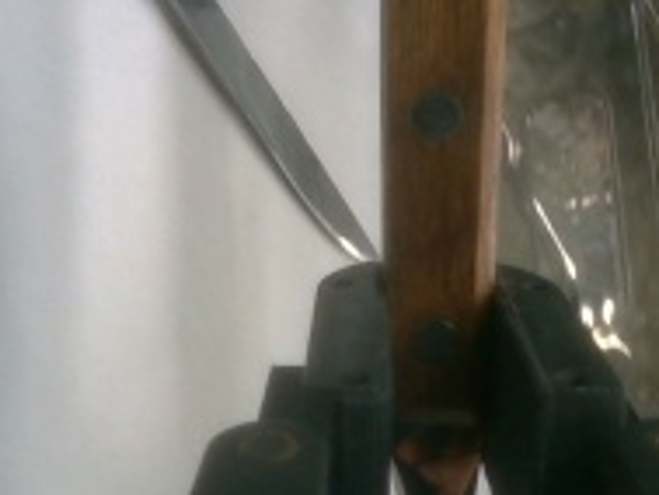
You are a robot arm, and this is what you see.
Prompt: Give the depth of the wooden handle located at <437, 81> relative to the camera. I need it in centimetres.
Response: The camera is 7.8 cm from the wooden handle located at <437, 81>.

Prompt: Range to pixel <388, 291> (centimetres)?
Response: The depth is 8.7 cm.

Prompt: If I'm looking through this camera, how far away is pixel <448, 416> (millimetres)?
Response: Approximately 88 mm.

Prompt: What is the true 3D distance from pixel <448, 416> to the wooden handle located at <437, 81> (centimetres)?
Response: My estimate is 3.9 cm.

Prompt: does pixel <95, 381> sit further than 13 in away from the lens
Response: No.

